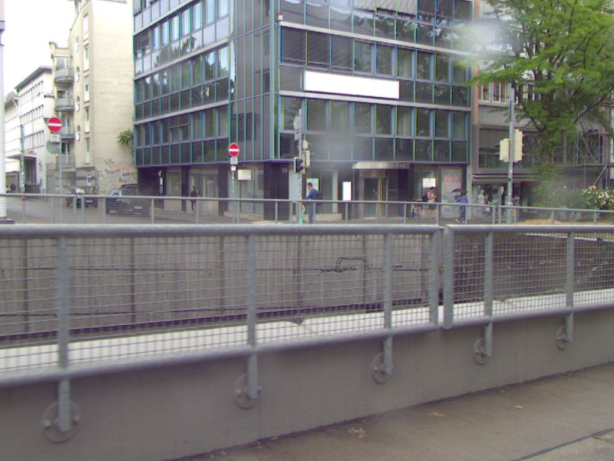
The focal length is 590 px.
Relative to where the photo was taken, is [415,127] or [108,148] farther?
[108,148]

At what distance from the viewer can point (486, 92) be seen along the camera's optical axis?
1504 inches

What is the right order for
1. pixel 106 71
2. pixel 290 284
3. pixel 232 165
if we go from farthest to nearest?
pixel 106 71
pixel 232 165
pixel 290 284

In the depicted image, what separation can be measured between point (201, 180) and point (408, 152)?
39.2 ft

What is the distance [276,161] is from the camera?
1114 inches

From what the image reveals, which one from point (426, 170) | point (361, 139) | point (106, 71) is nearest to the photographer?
point (361, 139)

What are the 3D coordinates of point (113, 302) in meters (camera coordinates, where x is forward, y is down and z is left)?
(10.81, 1.31, 3.65)

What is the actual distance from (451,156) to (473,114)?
3.10 m

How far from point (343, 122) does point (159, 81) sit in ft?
46.0

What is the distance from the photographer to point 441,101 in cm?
3474

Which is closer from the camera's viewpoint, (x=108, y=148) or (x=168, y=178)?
(x=168, y=178)

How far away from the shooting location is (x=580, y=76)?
30179 mm

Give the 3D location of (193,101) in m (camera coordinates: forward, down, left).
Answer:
(33.72, -7.22, 6.63)

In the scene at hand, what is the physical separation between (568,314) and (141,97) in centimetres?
3881

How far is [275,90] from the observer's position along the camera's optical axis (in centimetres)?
2746

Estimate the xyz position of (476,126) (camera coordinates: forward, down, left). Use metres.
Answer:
(37.33, -6.07, -10.18)

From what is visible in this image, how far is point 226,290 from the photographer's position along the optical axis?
485 inches

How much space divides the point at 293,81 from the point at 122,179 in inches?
1166

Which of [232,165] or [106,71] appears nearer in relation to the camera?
[232,165]

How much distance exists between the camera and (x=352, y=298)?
14.7 meters

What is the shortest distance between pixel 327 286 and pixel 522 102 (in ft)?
76.8

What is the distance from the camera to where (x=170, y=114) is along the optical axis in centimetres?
3652

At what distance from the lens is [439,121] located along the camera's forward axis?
3812cm
